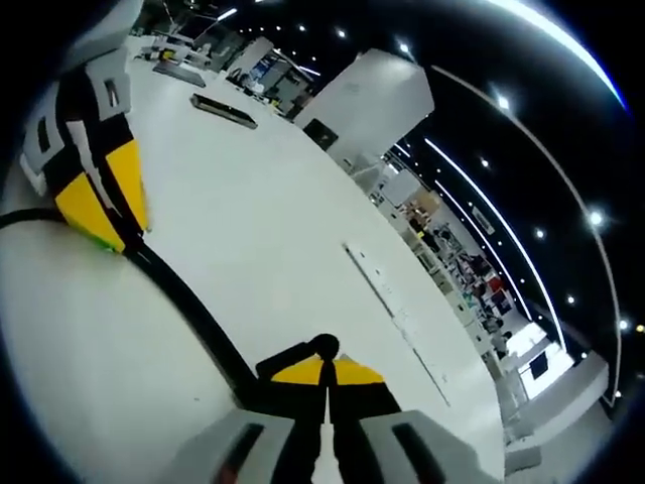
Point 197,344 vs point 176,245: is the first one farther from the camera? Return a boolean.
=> False
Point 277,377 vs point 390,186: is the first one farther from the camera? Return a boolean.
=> False
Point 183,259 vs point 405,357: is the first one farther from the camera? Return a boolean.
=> False
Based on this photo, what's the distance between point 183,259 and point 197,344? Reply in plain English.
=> Approximately 51 millimetres.
